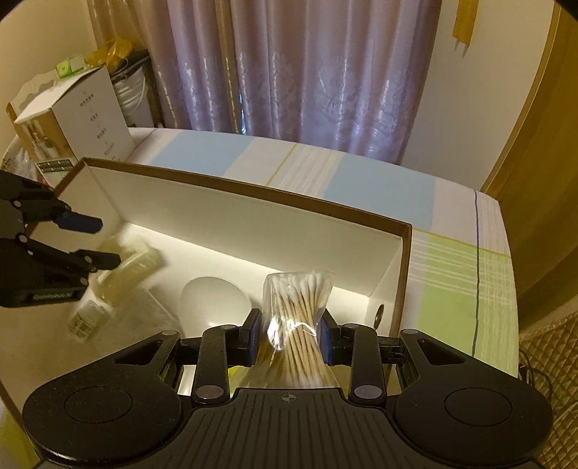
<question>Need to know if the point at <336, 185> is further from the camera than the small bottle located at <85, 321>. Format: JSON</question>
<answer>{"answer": true}</answer>
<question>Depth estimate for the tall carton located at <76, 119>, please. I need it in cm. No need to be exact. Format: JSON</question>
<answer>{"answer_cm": 26}</answer>
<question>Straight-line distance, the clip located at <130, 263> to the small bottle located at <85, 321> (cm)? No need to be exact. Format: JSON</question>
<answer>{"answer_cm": 9}</answer>
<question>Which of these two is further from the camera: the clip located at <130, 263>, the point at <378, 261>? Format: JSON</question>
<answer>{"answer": "clip located at <130, 263>"}</answer>
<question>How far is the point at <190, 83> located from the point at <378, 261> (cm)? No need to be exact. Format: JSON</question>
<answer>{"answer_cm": 141}</answer>
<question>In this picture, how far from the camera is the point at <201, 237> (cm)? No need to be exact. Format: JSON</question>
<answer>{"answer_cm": 28}</answer>
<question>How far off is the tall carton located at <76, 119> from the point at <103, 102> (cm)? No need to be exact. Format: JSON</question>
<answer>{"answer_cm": 6}</answer>
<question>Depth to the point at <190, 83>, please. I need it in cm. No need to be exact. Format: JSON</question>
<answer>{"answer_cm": 115}</answer>
